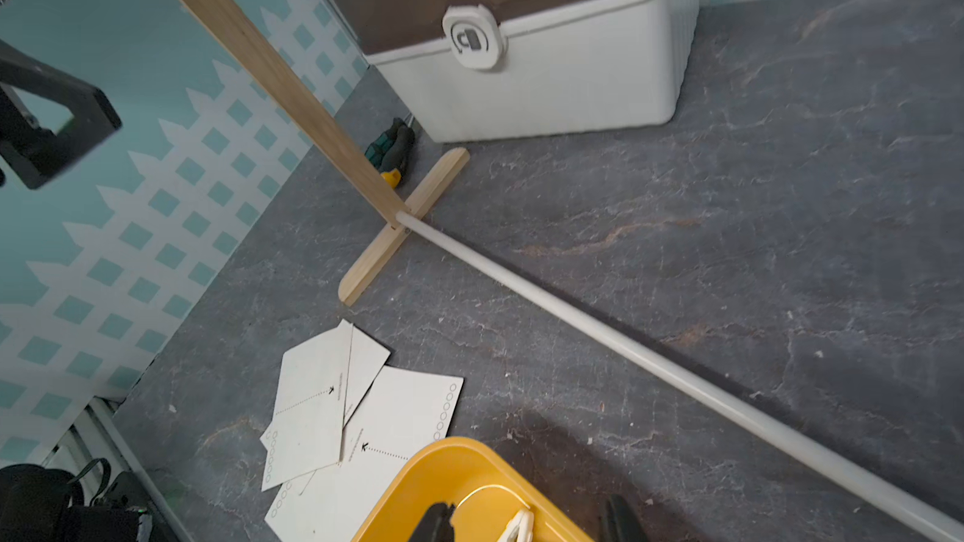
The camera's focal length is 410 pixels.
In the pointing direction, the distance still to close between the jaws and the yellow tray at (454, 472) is 5.9 inches.
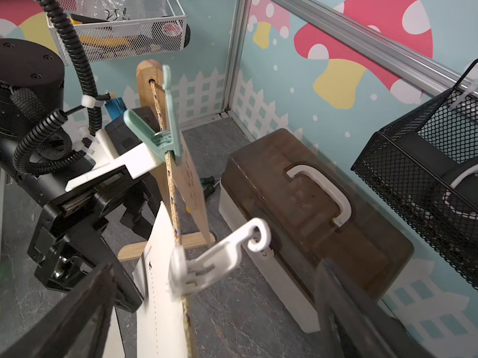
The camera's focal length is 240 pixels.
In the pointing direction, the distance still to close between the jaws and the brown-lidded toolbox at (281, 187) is 12.0 inches.
